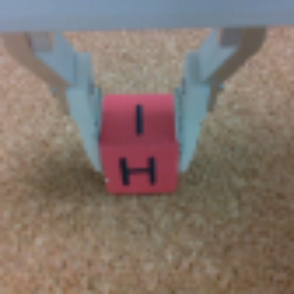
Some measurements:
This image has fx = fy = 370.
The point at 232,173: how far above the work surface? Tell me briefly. Its height is 0 inches.
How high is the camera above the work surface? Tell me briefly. The camera is at 6 inches.
